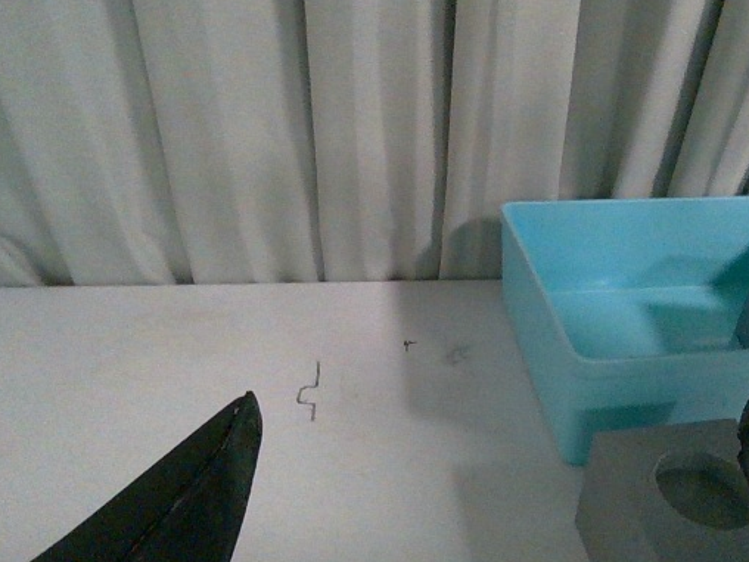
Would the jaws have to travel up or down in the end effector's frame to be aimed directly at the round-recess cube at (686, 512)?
down

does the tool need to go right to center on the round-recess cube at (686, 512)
yes

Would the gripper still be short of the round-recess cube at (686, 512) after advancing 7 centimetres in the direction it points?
yes

